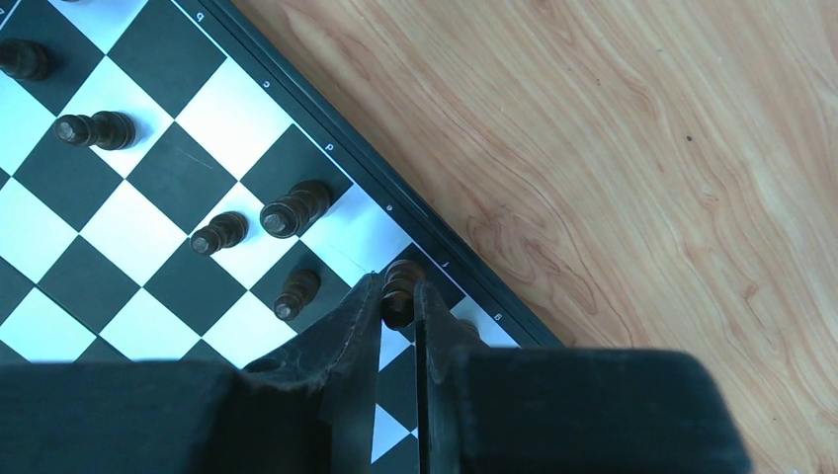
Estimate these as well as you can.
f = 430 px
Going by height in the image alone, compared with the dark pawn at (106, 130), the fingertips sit lower.
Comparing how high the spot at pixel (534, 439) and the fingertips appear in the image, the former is lower.
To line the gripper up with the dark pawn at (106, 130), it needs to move 0.12 metres to the left.
